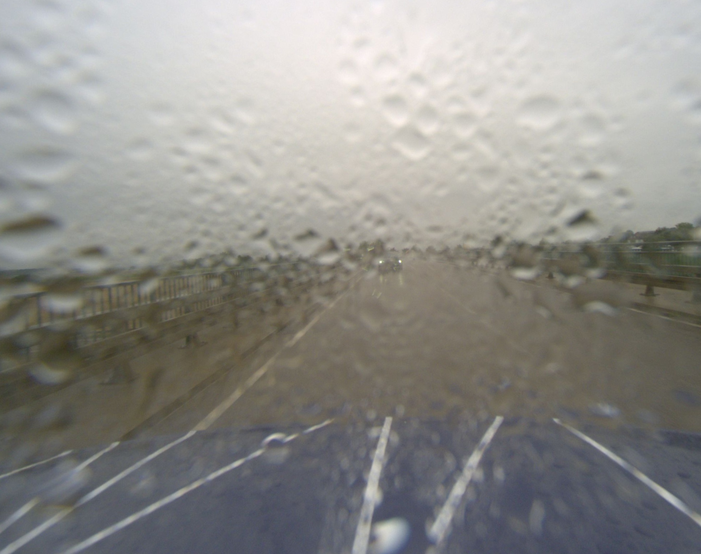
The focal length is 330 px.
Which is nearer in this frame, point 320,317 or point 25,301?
point 320,317

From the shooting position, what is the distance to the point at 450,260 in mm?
36724

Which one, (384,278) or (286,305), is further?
(384,278)

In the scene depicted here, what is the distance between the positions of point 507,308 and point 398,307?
2920mm

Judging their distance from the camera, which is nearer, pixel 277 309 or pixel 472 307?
pixel 472 307

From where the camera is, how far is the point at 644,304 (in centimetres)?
734

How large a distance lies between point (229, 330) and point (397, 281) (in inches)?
415

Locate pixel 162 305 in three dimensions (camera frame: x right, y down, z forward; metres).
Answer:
(-3.27, 0.49, 6.30)

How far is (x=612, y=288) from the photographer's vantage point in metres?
9.09

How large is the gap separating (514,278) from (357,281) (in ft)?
25.5

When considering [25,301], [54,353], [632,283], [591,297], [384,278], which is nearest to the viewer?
[54,353]

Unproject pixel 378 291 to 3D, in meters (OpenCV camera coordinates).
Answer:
(1.17, 0.58, 13.09)

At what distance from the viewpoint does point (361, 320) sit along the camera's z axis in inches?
313

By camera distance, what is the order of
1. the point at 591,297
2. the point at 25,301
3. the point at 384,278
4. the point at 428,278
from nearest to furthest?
the point at 591,297, the point at 428,278, the point at 384,278, the point at 25,301

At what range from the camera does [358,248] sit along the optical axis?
77405 mm

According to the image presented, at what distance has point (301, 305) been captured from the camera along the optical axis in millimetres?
10083

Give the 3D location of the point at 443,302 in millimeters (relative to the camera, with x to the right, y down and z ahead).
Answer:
(2832, 771, 9725)

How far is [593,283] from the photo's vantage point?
11.2 metres

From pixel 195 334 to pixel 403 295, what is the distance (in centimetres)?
765

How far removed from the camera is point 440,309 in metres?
8.65

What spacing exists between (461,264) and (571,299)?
18674 mm

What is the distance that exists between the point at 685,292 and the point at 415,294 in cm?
717

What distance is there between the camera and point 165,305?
636 centimetres
